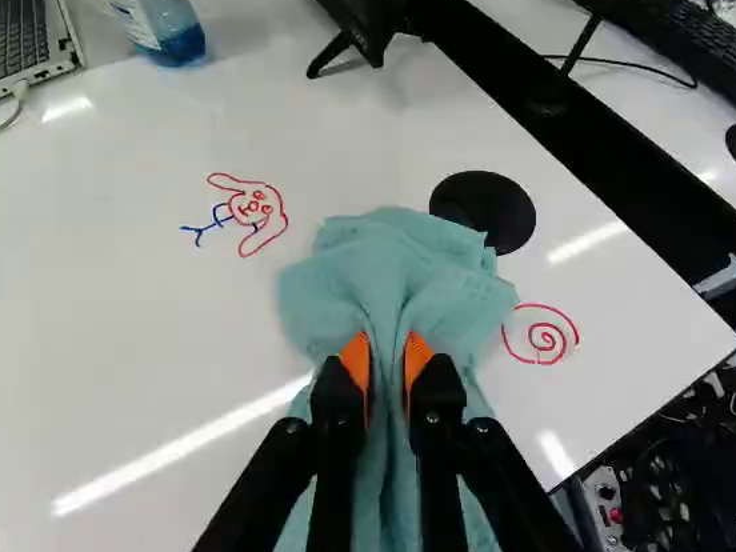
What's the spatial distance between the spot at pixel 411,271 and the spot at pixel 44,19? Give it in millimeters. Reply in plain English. 605 mm
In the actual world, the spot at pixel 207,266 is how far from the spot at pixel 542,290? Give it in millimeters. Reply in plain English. It comes to 259 mm.
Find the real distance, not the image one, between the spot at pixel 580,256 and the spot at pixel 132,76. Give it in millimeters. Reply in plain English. About 499 mm, straight-line.
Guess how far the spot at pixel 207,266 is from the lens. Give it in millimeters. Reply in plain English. I'd say 257 mm.
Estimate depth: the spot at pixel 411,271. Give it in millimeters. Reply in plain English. Roughly 204 mm from the viewpoint.
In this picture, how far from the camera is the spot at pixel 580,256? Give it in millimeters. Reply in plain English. About 244 mm from the camera.
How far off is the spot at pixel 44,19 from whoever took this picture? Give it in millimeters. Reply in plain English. 429 mm from the camera.
